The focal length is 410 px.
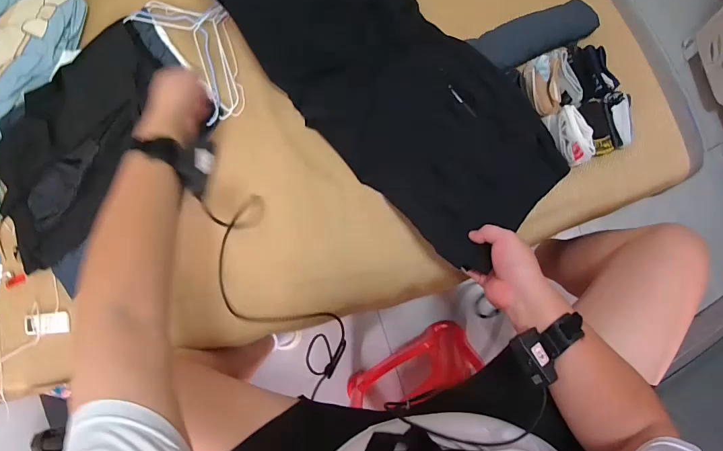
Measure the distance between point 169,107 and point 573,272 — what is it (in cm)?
67.3

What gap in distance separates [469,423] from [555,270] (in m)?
0.38

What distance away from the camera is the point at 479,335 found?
95.3cm

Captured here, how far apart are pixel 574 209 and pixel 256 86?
57.3 centimetres

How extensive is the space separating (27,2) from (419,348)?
1.27 meters

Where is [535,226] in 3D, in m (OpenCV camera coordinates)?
(0.269, 0.002, 0.598)

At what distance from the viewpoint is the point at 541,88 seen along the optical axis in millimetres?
591

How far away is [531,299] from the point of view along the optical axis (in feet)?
1.49

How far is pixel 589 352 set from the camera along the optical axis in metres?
0.40

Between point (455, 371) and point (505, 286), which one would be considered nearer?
point (505, 286)

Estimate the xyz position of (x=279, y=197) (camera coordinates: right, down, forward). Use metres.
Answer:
(-0.134, -0.046, 0.665)

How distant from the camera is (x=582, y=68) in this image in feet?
1.89

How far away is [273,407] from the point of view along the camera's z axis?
565 mm

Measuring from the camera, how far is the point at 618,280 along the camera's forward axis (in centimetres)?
49.8

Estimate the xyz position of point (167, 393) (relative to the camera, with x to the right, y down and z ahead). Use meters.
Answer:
(-0.163, 0.147, 0.305)

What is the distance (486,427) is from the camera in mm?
434

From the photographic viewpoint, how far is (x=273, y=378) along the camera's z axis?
1.14m

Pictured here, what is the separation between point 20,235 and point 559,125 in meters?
1.10

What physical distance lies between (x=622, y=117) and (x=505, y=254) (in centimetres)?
34.2
